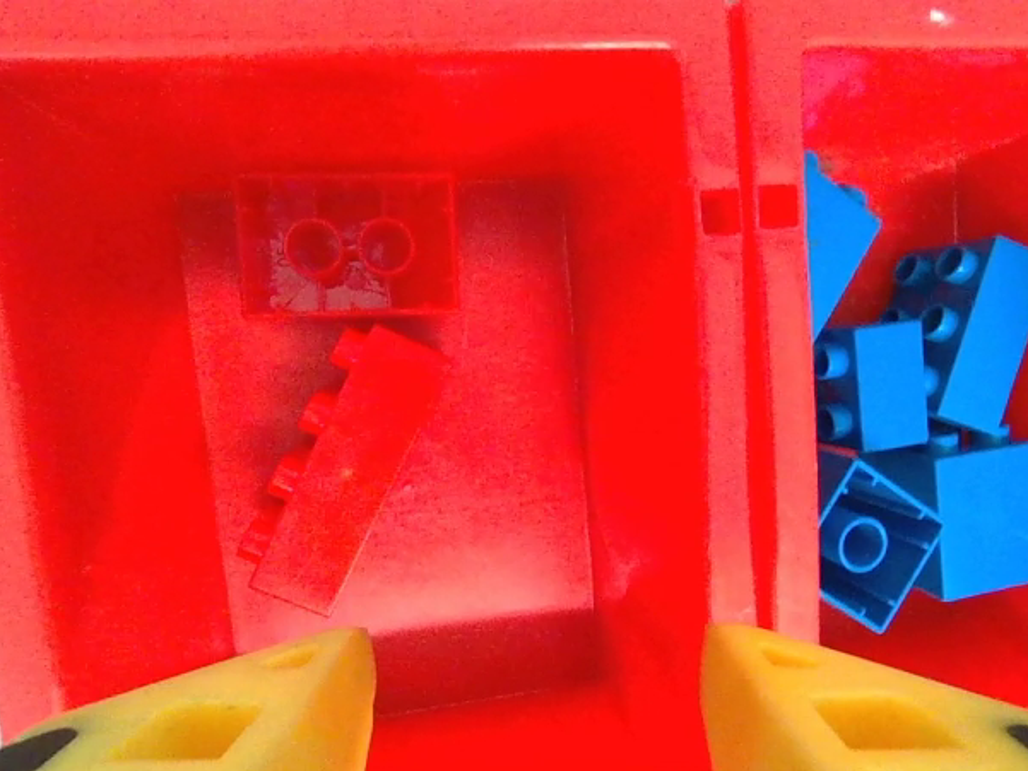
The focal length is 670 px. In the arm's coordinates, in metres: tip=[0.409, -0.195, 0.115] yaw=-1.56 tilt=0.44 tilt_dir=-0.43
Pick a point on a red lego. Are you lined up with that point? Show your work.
Red lego: at (329, 488)
Going straight down, the gripper lands at: (468, 523)
Gap right in the image ≈ -0.033 m
Gap up in the image ≈ 0.015 m
Image right, in the arm's axes = (cos(yaw), sin(yaw)) = (cos(-1.56), sin(-1.56)) = (0.011, -1.000)
Image up, in the arm's axes = (-sin(yaw), cos(yaw)) = (1.000, 0.011)
Move = gap right · image right + gap up · image up = -0.033 · (0.011, -1.000) + 0.015 · (1.000, 0.011) = (0.015, 0.033) m
Target = tip + move = (0.409, -0.195) + (0.015, 0.033) = (0.424, -0.162) m
Length of the move = √(0.015² + 0.033²) = 0.036 m
Lined up (within 0.02 m)? 0.036 ≥ 0.02, so no
